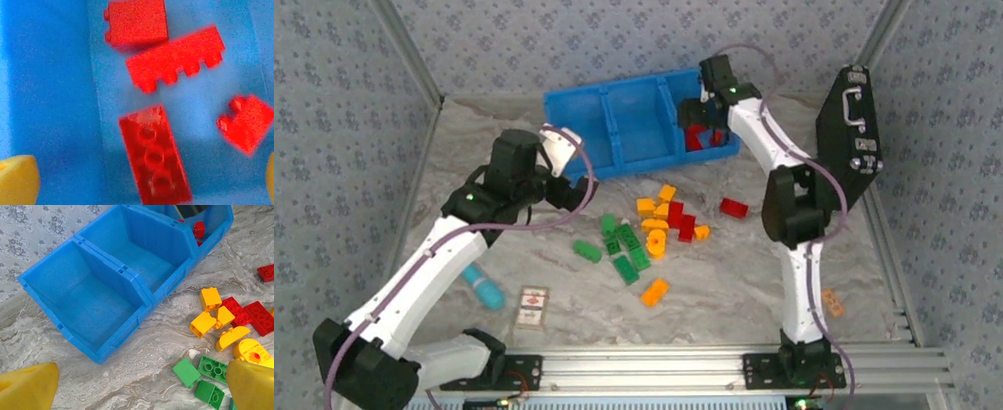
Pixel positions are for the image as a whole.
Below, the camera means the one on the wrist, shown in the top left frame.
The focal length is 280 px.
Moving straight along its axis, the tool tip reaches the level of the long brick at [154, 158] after 6 centimetres.
